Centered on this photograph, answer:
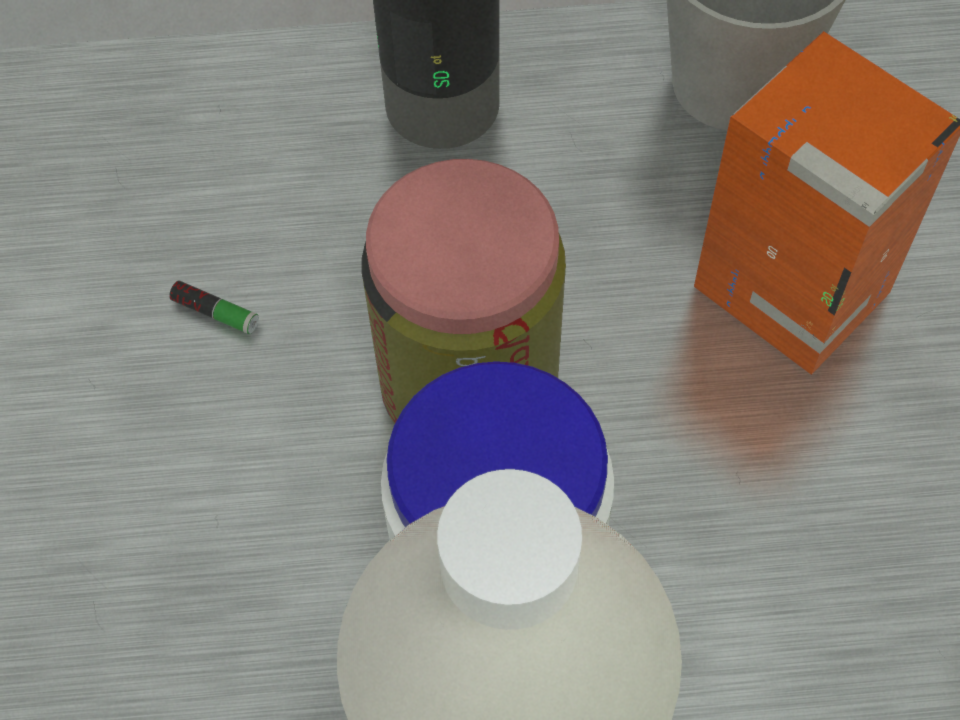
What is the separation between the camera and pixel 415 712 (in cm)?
33.3

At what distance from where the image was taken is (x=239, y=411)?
0.661 metres

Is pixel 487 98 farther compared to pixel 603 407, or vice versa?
pixel 487 98

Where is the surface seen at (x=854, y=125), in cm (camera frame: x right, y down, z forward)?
(15.0, -9.4, 57.2)

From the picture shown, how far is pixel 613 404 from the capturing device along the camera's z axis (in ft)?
2.165

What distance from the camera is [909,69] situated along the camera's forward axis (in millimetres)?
754

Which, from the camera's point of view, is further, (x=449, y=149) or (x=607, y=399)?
(x=449, y=149)

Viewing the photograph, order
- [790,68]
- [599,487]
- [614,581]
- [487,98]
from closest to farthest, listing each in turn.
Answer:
1. [614,581]
2. [599,487]
3. [790,68]
4. [487,98]

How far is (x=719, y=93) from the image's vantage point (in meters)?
0.707

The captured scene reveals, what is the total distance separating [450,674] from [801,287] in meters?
0.351

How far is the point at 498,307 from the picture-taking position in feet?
1.776

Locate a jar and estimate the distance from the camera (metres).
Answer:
(461, 275), 0.548 metres

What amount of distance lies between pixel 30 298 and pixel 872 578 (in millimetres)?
414

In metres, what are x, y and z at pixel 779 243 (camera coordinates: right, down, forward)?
(0.128, -0.050, 0.612)

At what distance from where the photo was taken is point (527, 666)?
0.314 m

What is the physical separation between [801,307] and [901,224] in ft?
0.188

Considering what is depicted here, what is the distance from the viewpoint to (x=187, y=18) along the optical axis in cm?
178.6

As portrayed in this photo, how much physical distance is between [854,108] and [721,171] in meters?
0.061
